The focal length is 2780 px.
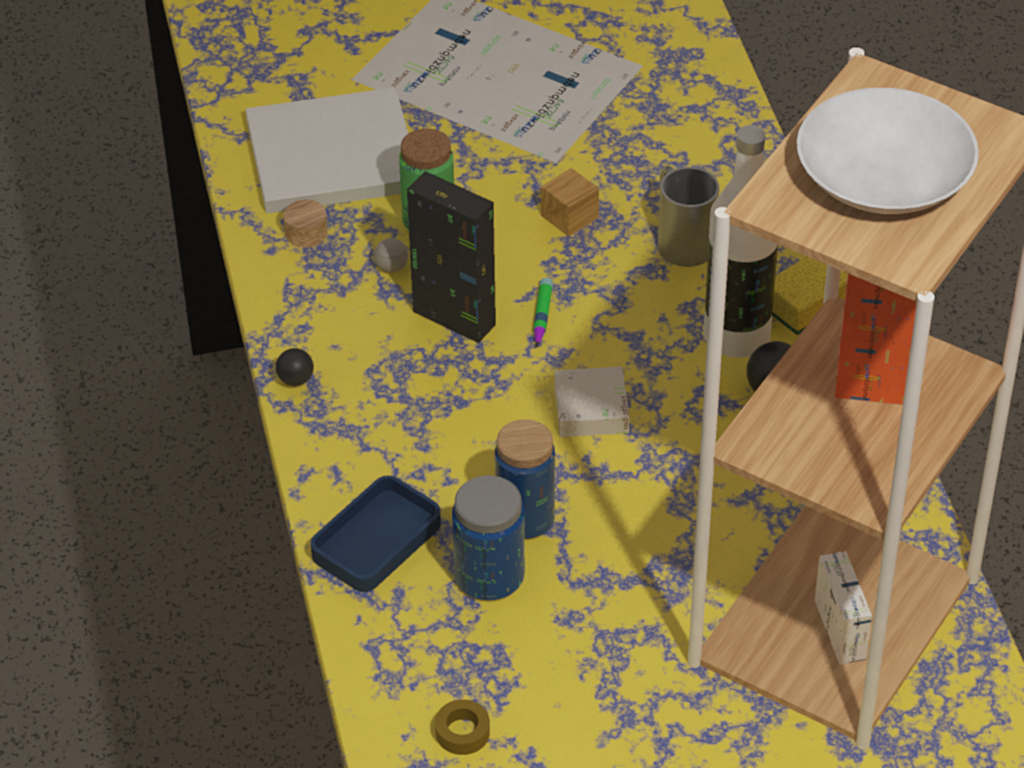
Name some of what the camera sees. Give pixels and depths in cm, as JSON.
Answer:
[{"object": "box", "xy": [328, 148], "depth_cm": 333.8}]

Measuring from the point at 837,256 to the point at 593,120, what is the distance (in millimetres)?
1102

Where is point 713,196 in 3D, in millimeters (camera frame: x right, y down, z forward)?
(230, -214, 3166)

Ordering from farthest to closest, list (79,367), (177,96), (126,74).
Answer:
1. (126,74)
2. (79,367)
3. (177,96)

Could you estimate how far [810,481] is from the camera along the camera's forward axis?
2.573 metres

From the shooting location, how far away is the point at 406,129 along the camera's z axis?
3360 mm

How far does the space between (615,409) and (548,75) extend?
1.951ft

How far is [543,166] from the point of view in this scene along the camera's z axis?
10.972ft

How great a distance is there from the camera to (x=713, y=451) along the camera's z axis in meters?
2.588

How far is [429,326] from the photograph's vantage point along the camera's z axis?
10.372ft

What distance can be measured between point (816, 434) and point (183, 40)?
1.238 m

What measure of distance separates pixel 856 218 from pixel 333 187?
1.058 metres

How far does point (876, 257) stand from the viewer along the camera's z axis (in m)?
2.332

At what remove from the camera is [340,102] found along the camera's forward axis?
339.5 cm

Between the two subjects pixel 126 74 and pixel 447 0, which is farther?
pixel 126 74

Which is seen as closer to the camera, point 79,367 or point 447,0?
point 447,0

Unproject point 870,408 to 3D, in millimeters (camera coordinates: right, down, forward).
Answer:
(340, 23, 2635)

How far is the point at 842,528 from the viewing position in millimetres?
2938
